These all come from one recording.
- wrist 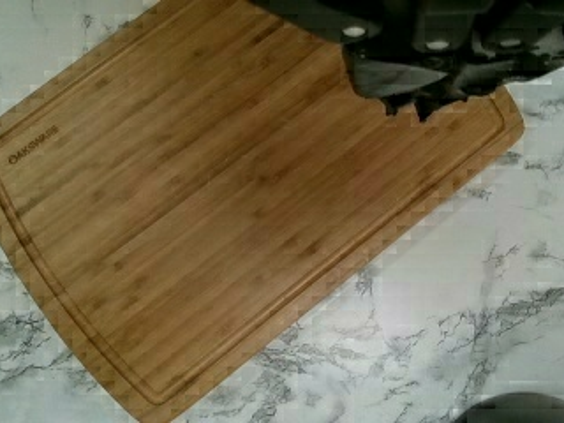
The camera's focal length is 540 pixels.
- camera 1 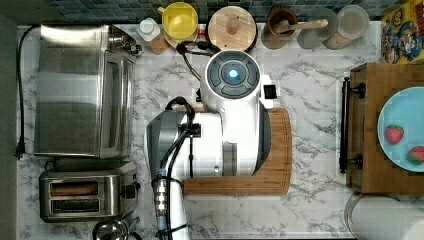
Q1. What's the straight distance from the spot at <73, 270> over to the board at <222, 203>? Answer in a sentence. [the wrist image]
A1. The 3D distance between the spot at <73, 270> and the board at <222, 203> comes to 13.2cm.

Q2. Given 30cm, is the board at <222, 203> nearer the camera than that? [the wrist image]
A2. No

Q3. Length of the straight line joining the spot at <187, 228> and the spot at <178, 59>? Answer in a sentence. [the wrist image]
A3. Between the spot at <187, 228> and the spot at <178, 59>, the distance is 14.9cm.

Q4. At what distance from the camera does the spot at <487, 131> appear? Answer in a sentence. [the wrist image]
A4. The depth of the spot at <487, 131> is 45.0cm.

